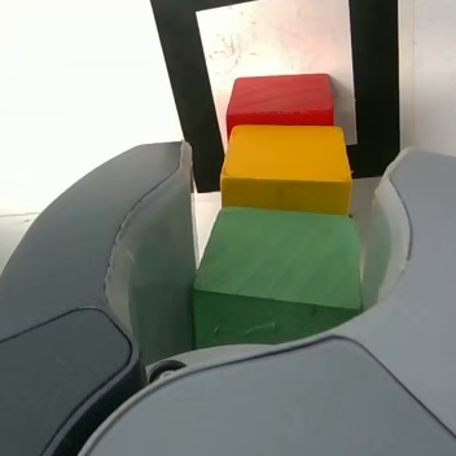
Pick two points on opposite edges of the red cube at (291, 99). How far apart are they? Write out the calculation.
Real size: about 4.1 cm
Edges: (228, 107), (333, 95)
Size in pixels = sqrt((333 - 228)^2 + (107 - 95)^2) = 106 px
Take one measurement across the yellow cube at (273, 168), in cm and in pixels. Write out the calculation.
Real size: about 3.9 cm
Edges: (223, 168), (349, 170)
Size in pixels = sqrt((349 - 223)^2 + (170 - 168)^2) = 126 px
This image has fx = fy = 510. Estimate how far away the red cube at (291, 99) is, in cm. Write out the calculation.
Depth = focal length * real size / size in pixels = 510 * 4.1 / 106 = 19.7 cm
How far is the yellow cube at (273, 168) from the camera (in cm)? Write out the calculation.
Depth = focal length * real size / size in pixels = 510 * 3.9 / 126 = 15.8 cm
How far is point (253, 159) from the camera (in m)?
0.165
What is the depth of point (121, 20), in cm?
21.9
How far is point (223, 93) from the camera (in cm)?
22.8
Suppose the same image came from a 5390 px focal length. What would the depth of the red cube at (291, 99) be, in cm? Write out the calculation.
Depth = focal length * real size / size in pixels = 5390 * 4.1 / 106 = 208.5 cm
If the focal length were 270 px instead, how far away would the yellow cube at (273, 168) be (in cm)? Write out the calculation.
Depth = focal length * real size / size in pixels = 270 * 3.9 / 126 = 8.4 cm
